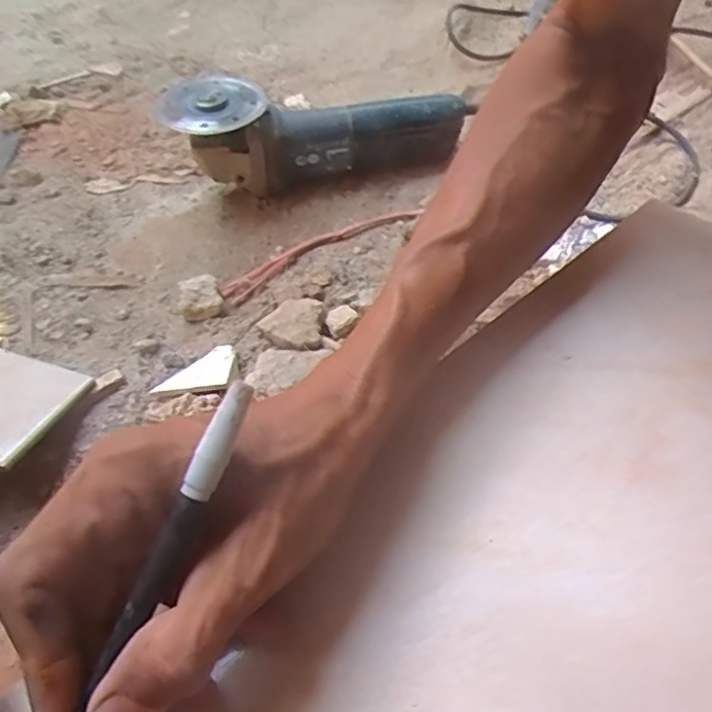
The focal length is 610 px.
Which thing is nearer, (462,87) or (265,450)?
(265,450)

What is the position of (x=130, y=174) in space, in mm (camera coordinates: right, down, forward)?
(-237, -191, 642)

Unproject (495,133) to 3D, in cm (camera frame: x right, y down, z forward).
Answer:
(7.4, -11.8, 32.3)

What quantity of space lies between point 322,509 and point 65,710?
99 millimetres

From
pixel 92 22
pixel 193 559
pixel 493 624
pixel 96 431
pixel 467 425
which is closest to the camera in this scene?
pixel 193 559

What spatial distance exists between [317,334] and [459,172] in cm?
18.0

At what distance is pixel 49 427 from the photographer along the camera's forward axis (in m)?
0.423

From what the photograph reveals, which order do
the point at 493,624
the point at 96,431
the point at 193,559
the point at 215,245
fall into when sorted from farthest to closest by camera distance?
1. the point at 215,245
2. the point at 96,431
3. the point at 493,624
4. the point at 193,559

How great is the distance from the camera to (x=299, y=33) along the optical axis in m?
0.816

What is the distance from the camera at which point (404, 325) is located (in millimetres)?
261

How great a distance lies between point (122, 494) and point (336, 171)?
1.529ft

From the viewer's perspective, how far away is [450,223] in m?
0.299

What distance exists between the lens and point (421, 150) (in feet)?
1.997

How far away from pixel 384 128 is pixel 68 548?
1.638ft

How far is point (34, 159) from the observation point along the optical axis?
0.671 m

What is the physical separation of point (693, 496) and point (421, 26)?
717 mm

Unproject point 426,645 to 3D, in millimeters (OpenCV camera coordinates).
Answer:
(27, 112, 237)

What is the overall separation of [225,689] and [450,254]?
0.668 feet

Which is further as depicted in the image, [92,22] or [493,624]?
[92,22]

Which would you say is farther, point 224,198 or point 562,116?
point 224,198

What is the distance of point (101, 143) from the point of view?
0.692 metres

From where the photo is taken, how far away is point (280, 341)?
46.0 centimetres

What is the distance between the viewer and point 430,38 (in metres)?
0.770
